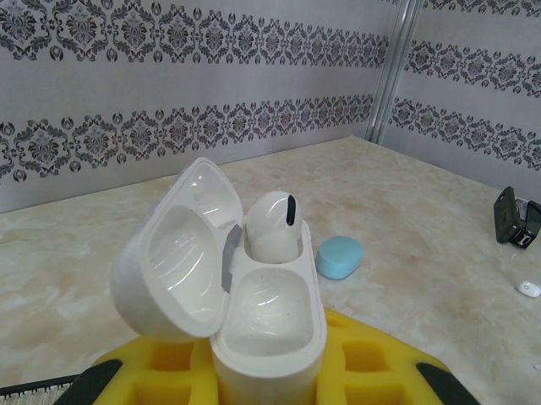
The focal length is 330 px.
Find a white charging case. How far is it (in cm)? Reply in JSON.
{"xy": [188, 283], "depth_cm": 6.4}
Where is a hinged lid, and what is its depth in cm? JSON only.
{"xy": [172, 276], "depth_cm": 6.2}
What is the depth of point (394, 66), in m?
0.808
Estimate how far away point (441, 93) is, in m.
0.761
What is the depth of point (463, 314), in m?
0.334
